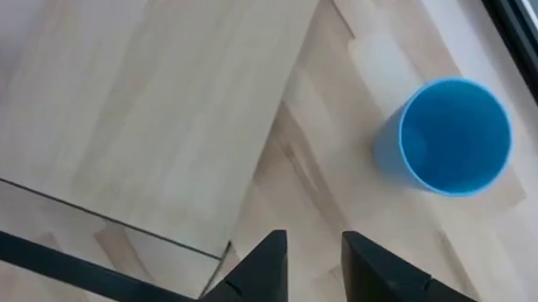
Q: Say whether the light wooden board located at (130,130) is less than 40 centimeters from the pincer tips.
A: Yes
Q: Which way is the light-blue cup from the gripper, left or right?
A: Right
Q: how much further forward from fingertips to the light-blue cup
Answer in cm.
A: 22.1 centimeters
